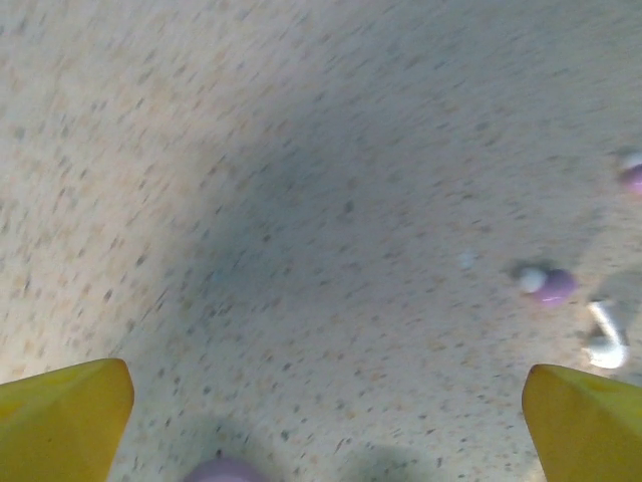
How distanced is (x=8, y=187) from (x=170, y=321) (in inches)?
3.41

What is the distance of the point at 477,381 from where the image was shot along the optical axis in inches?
7.35

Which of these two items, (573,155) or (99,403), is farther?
(573,155)

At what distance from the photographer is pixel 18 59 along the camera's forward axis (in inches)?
6.56

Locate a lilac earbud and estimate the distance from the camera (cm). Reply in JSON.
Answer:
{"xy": [549, 285], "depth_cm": 18.6}

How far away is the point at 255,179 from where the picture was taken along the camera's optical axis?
0.18 m

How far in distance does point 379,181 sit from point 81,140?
135mm

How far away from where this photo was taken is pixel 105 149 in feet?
0.55

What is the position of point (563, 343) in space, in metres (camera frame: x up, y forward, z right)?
(-0.053, 0.197, 0.124)

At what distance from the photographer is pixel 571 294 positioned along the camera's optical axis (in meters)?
0.20

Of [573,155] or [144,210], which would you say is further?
[573,155]

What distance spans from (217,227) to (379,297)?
81 millimetres

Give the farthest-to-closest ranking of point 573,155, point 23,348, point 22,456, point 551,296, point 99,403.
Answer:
point 573,155 → point 551,296 → point 23,348 → point 99,403 → point 22,456

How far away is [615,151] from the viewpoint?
0.22 metres

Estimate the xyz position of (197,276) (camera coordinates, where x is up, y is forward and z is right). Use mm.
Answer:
(-16, 169, -54)

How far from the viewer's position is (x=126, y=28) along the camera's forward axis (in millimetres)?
176

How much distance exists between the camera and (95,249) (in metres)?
0.16

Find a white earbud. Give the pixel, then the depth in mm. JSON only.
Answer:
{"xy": [605, 341], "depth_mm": 193}

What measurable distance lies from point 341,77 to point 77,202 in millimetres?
133
